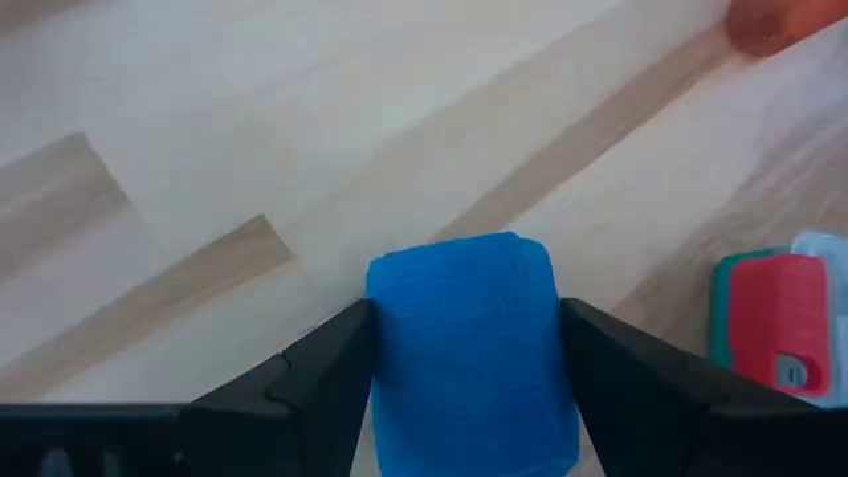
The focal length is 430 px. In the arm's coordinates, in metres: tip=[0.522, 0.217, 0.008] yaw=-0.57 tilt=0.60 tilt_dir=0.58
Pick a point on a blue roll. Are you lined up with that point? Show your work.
Blue roll: pixel (475, 411)
Where the gripper would land if it went straight down: (467, 313)
Offset right in the picture ≈ -0.005 m
Offset up in the picture ≈ -0.021 m
Picture right, in the arm's axes = (cos(yaw), sin(yaw)) = (cos(-0.57), sin(-0.57)) = (0.842, -0.540)
Picture up, in the arm's axes = (-sin(yaw), cos(yaw)) = (0.540, 0.842)
Move = offset right × picture right + offset up × picture up = -0.005 × (0.842, -0.540) + (-0.021) × (0.540, 0.842) = (-0.016, -0.015) m
Goal = tip + move = (0.522, 0.217) + (-0.016, -0.015) = (0.506, 0.202) m
Distance to move = √((-0.016)² + (-0.015)²) = 0.022 m
Lined up (within 0.02 m)? 0.022 ≥ 0.02, so no
